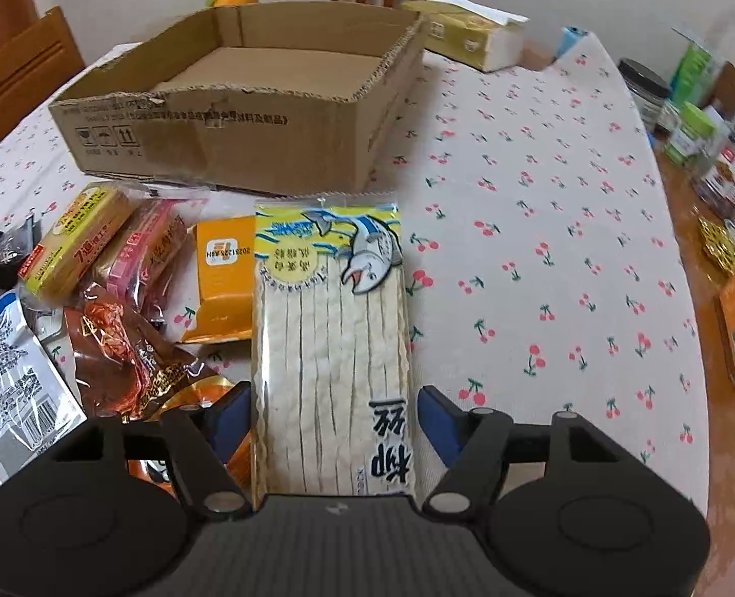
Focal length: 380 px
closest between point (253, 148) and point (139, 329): Point (139, 329).
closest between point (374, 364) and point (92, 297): Point (374, 364).
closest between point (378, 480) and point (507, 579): Point (507, 579).
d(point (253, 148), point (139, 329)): 12 cm.
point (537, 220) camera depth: 24 cm.
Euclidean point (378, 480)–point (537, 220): 20 cm.
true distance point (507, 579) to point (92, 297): 20 cm.
